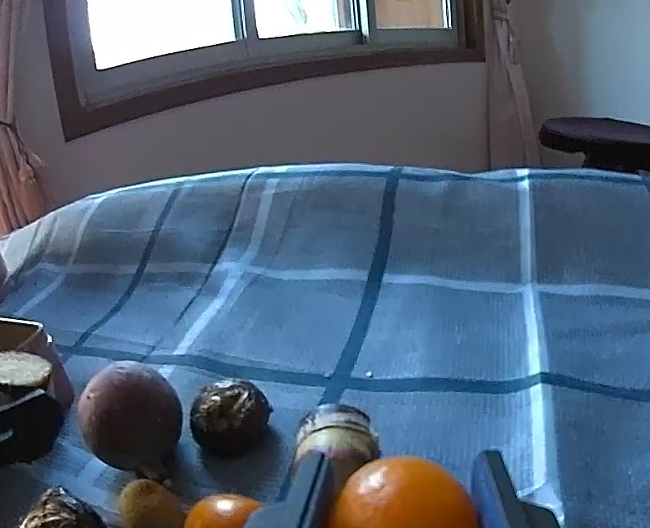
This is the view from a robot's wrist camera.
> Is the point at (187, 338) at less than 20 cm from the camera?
no
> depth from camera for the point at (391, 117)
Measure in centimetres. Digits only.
189.5
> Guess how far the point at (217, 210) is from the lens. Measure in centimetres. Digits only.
43.1
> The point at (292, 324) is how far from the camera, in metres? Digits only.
0.310
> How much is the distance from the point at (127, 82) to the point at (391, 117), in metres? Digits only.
1.035
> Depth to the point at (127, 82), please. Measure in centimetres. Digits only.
123.8
